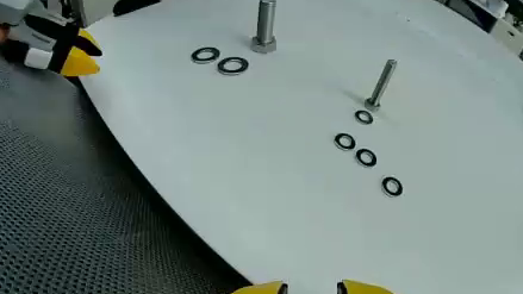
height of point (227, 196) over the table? 0 mm
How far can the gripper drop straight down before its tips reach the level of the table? 33 mm
